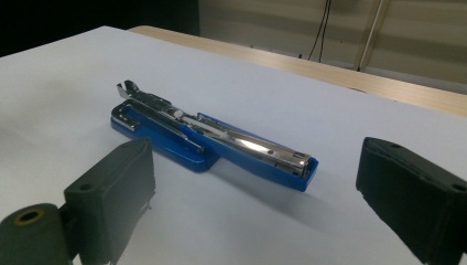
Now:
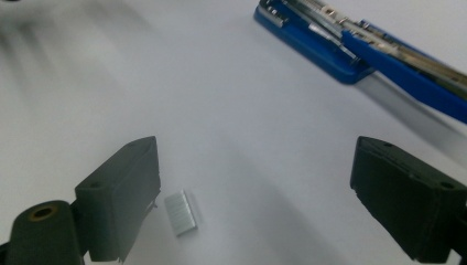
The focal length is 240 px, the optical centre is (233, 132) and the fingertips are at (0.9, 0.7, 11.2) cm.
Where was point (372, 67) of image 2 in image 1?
[215, 153]
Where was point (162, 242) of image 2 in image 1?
out of view
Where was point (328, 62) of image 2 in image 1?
[180, 154]
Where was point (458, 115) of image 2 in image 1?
[289, 183]
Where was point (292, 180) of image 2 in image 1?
out of view
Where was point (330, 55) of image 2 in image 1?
[181, 148]
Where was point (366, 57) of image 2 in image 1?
[207, 145]
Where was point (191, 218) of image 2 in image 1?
out of view
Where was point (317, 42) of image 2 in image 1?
[168, 138]
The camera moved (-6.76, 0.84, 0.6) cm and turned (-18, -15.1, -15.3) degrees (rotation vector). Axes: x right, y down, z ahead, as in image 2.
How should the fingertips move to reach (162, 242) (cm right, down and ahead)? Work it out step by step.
In image 1: out of view, so can't triangulate
Depth by eye ≈ 14.2 cm
Right of the camera = (x - centre x) × depth / focal length = (162 - 233) × 14.2 / 240 = -4.2 cm
Down from the camera = (y - centre y) × depth / focal length = (242 - 132) × 14.2 / 240 = 6.5 cm
Offset = (right, down, depth) - fingertips = (-4.2, 6.5, 14.2) - (0.9, 0.7, 11.2) = (-5.1, 5.8, 3.0) cm
Between the fingers? no
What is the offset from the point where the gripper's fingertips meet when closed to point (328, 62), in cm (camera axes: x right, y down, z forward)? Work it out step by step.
In image 1: (180, 154)
Lens distortion: small
With the camera's turn undone = (180, 154) rotated by (18, 15.1, 15.3) degrees = (250, 72)
Parallax in x = 250 - 328 = -78 px
Pixels from centre = 250 - 233 = 17 px
Depth = (focal length × move right - pixels from centre × move ahead) / parallax = (240 × (-6.76) - 17 × 0.6) / (-78) = (-1622.4 - 10.2) / (-78) = -1632.6 / (-78) = 20.9 cm
Right of the camera = (x - centre x) × depth / focal length = (328 - 233) × 20.9 / 240 = 8.3 cm
Down from the camera = (y - centre y) × depth / focal length = (62 - 132) × 20.9 / 240 = -6.1 cm
Offset = (right, down, depth) - fingertips = (8.3, -6.1, 20.9) - (0.9, 0.7, 11.2) = (7.4, -6.8, 9.7) cm
Between the fingers? no
